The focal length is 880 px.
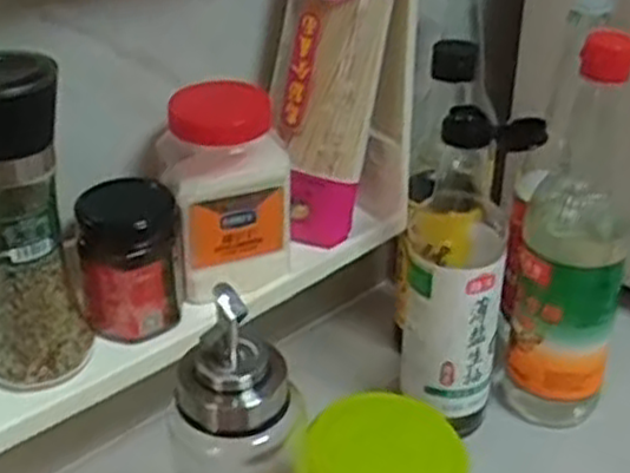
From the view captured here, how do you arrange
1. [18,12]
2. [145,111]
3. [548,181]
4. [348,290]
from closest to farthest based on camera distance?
[18,12] → [145,111] → [548,181] → [348,290]

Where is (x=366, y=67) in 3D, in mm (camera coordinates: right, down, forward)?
(34, -111, 577)

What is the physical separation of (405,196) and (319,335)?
162 millimetres

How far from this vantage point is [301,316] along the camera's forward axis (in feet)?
2.531

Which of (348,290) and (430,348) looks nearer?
(430,348)

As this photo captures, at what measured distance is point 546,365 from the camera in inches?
25.70

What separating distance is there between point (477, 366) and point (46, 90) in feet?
1.165

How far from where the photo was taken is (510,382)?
69.5 cm

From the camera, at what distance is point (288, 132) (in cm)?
61.3

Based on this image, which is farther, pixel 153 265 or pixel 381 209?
pixel 381 209

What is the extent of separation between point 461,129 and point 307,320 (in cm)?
28.1

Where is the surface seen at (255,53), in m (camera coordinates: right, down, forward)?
(-0.043, -0.132, 0.628)

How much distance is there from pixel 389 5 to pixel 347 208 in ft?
0.476

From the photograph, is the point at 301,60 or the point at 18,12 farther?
the point at 301,60

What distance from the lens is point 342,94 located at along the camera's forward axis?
592 mm

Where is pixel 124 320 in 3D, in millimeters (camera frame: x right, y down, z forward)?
(-117, 51, 541)

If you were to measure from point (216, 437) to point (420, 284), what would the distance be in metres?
0.235

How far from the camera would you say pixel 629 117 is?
0.620 metres

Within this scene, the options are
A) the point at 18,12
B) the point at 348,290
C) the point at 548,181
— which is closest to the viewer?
the point at 18,12

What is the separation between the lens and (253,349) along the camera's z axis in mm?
408

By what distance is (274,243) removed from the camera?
1.922 feet

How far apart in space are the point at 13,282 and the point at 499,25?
1.477 ft

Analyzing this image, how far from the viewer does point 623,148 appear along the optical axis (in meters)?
0.682
